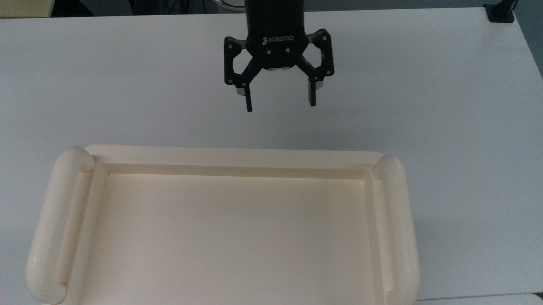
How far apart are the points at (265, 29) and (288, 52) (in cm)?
4.7
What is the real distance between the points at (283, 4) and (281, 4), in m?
0.003
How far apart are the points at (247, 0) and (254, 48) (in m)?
0.060
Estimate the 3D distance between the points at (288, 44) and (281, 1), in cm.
5.9
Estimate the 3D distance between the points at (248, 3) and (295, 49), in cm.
8.2
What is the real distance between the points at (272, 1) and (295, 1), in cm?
2.9
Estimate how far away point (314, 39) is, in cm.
50.2
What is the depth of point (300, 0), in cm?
46.1
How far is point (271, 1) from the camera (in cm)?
44.5
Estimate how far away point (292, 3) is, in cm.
45.1
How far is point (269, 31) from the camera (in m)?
0.464
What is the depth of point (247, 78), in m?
0.515
